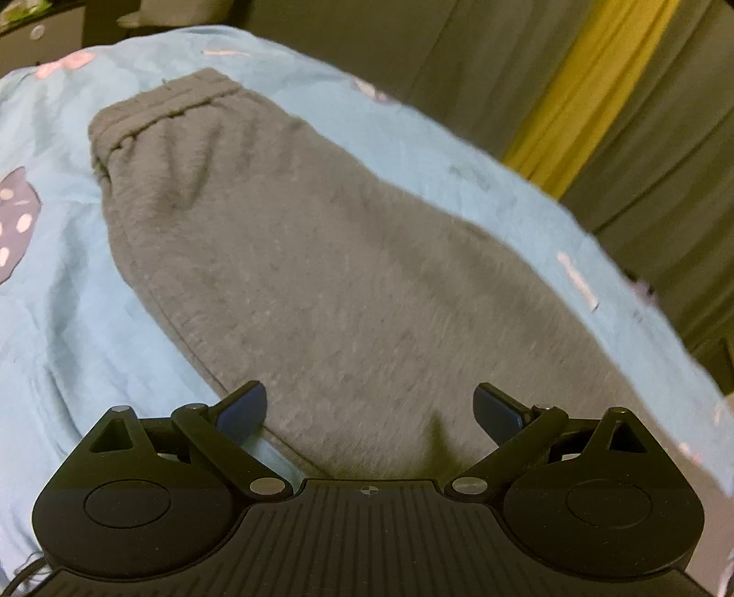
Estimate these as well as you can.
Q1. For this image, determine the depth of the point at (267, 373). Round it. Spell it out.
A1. seventeen centimetres

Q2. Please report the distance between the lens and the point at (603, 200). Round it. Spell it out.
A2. ninety-one centimetres

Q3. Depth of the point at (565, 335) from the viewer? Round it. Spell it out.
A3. twenty-five centimetres

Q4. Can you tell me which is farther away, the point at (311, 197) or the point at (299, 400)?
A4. the point at (311, 197)

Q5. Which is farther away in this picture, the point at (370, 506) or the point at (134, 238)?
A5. the point at (134, 238)

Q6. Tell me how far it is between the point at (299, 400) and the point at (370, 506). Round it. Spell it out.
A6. twelve centimetres

